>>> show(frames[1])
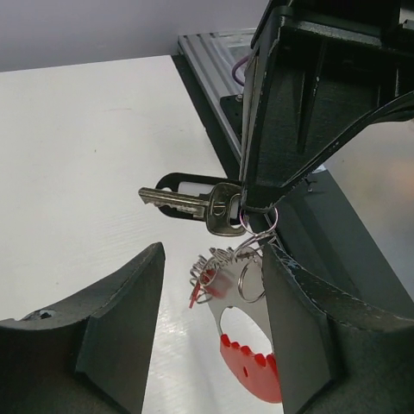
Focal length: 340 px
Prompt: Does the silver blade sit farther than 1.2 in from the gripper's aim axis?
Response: No.

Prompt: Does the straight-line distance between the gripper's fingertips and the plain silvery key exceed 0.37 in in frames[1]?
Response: Yes.

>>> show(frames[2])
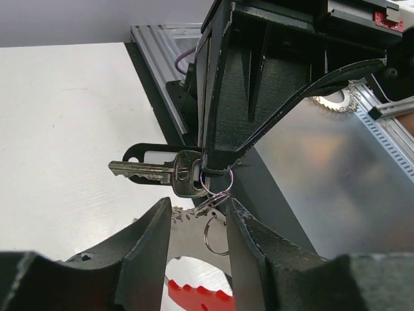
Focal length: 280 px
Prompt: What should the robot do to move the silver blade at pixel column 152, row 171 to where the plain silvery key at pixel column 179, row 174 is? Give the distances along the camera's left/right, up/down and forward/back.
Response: Right 0.6 in, then down 0.1 in, then back 0.0 in.

